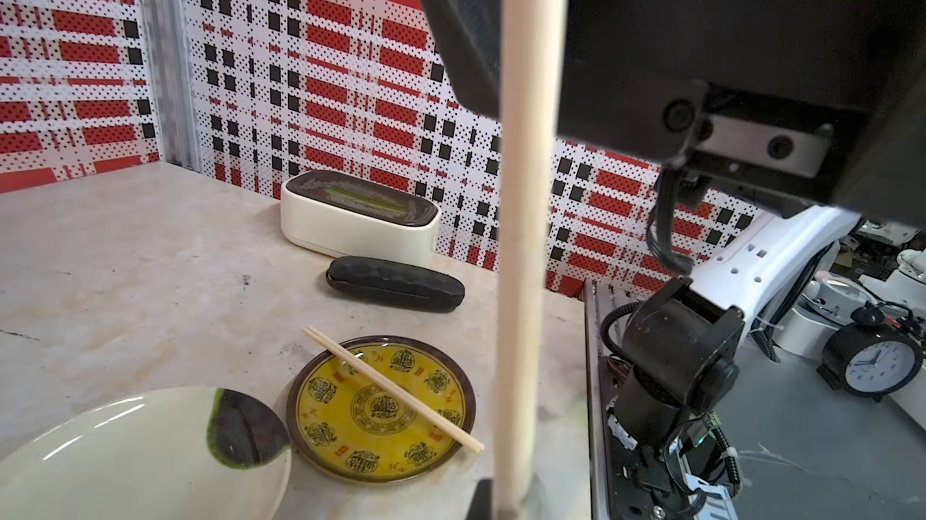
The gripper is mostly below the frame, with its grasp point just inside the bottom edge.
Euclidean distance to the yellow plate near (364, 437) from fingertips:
248 millimeters
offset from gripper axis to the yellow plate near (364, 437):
left: 112 millimeters, down: 154 millimeters
